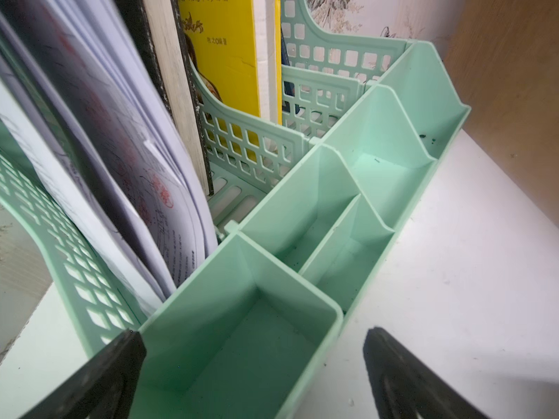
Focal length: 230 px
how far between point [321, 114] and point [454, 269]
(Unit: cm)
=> 16.3 cm
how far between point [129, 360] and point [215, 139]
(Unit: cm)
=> 19.0 cm
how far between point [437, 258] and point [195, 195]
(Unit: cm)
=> 19.2 cm
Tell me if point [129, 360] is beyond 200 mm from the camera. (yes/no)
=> no
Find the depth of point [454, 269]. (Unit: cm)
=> 19.4 cm
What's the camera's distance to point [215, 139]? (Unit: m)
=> 0.231 m
